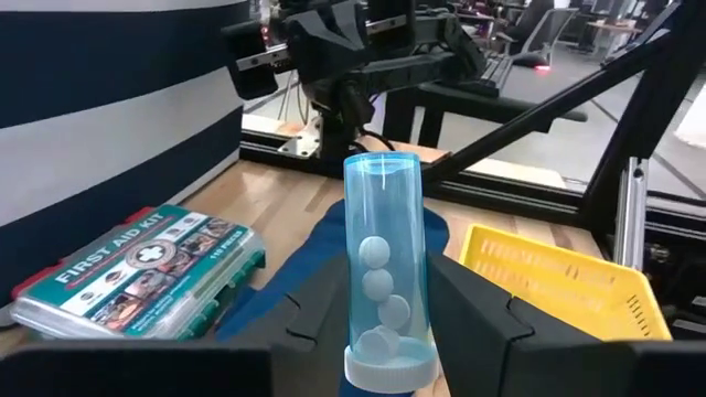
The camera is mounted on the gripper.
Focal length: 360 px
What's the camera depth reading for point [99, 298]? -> 244 millimetres
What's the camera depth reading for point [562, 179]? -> 570 millimetres
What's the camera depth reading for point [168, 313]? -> 243 millimetres
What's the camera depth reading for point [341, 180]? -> 522 millimetres
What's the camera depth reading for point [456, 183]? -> 507 millimetres
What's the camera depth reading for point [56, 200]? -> 263 millimetres
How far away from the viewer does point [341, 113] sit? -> 468 millimetres
